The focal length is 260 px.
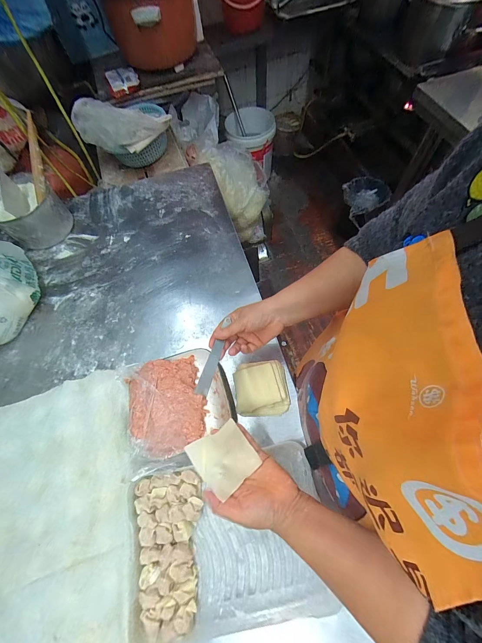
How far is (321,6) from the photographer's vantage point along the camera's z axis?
4.208 ft

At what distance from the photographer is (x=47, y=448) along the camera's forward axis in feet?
1.550

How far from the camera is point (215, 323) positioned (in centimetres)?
59.3

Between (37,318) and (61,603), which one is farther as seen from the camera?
(37,318)

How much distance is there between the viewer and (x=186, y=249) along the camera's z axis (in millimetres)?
688

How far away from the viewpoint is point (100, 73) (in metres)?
1.009

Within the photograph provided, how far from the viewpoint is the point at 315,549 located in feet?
0.923

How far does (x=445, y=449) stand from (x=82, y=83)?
1.576m

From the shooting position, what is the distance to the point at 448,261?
19.3cm

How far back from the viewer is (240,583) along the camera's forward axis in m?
0.400

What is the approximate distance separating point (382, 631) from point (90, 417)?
50.1 cm

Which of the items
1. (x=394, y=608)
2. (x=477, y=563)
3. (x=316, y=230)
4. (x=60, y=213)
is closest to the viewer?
(x=477, y=563)

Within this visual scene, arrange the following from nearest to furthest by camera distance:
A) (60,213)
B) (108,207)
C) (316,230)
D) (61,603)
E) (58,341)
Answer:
(61,603) < (58,341) < (60,213) < (108,207) < (316,230)

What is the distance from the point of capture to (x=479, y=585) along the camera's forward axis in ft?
0.512

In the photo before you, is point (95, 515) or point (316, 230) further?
point (316, 230)

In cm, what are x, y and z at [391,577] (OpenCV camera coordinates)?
(14.4, 24.4, 24.7)

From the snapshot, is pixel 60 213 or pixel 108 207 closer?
pixel 60 213

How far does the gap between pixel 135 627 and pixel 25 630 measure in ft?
0.513

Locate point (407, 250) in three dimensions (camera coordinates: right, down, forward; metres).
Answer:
(0.146, -0.062, 0.227)

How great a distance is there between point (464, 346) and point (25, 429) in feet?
2.184

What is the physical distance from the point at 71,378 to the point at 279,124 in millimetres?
2007

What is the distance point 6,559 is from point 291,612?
444mm

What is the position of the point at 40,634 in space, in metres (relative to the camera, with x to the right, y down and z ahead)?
(-0.283, 0.442, 0.366)
